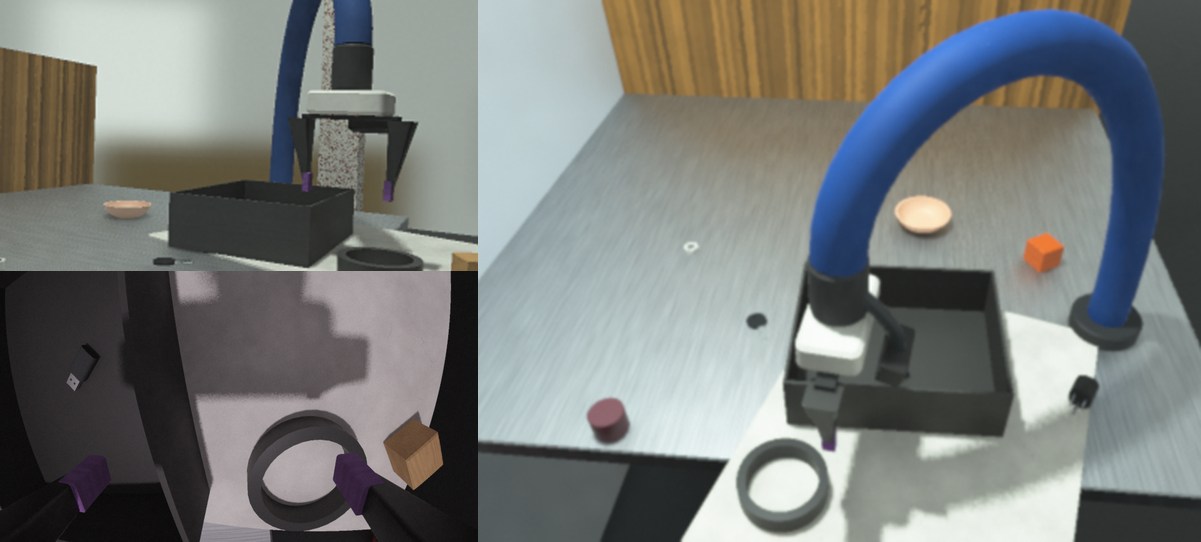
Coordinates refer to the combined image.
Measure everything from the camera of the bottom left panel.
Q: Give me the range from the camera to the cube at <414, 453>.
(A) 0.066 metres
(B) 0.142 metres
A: B
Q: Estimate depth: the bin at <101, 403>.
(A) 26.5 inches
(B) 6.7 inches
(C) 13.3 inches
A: B
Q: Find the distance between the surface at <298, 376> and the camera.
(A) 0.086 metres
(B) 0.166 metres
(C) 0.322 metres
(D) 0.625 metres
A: B
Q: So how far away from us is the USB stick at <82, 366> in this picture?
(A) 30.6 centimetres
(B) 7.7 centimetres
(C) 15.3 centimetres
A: C
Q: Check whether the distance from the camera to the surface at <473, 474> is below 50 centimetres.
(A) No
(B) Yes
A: B
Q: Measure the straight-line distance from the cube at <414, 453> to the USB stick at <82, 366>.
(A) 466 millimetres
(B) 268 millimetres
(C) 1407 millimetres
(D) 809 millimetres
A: B
